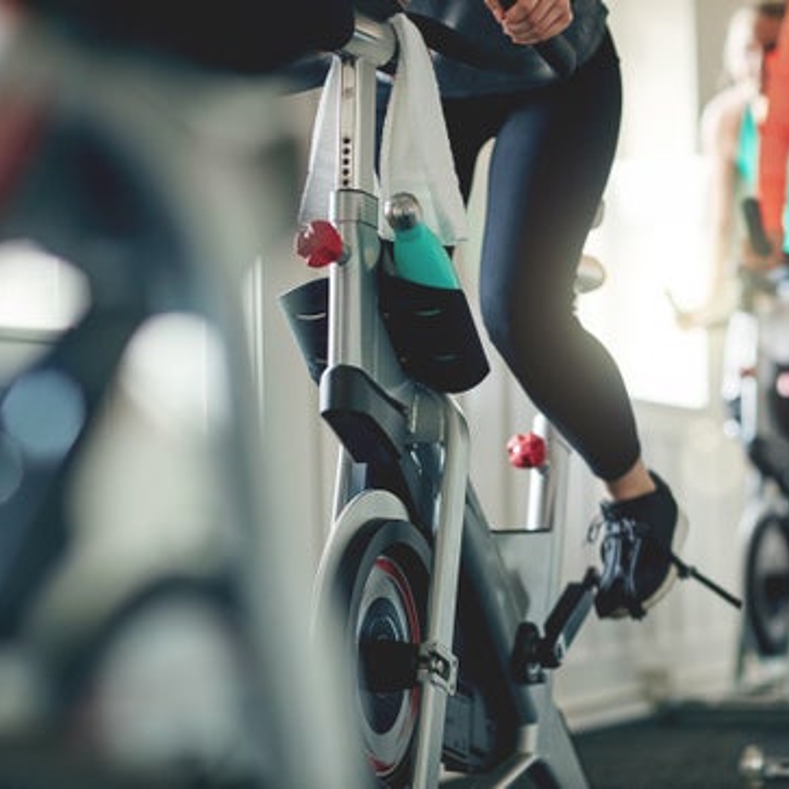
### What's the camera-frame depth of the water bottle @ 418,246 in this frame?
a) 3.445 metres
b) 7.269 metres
a

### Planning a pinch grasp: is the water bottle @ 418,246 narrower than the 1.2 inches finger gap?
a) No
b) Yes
a

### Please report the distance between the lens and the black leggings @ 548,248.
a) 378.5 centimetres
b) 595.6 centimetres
a

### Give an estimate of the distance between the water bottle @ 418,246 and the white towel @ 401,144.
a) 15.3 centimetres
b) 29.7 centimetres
a

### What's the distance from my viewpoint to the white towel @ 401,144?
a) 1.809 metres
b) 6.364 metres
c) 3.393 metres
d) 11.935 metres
c

